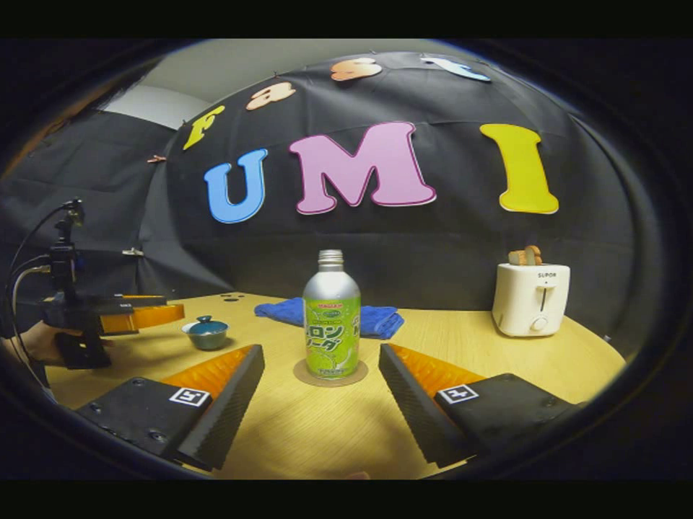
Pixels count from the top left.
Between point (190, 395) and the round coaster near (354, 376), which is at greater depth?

That's the round coaster near (354, 376).

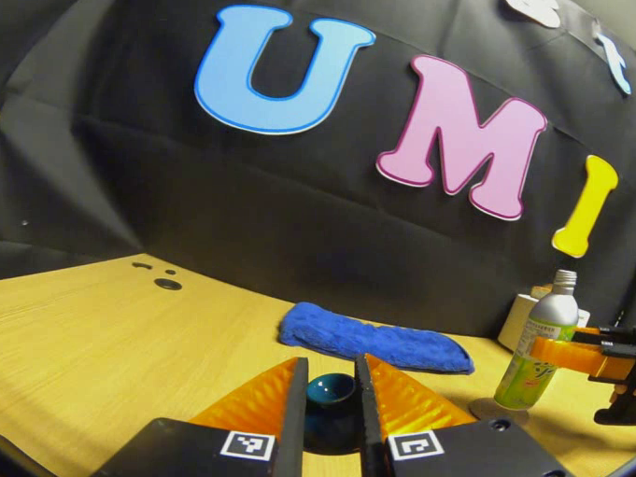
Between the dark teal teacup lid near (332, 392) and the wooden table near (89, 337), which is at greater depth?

That's the wooden table.

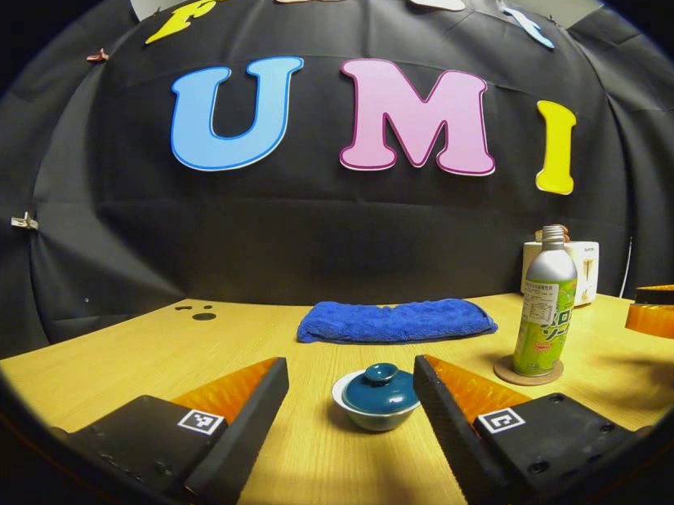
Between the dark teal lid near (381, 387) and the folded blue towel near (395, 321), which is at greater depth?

That's the folded blue towel.

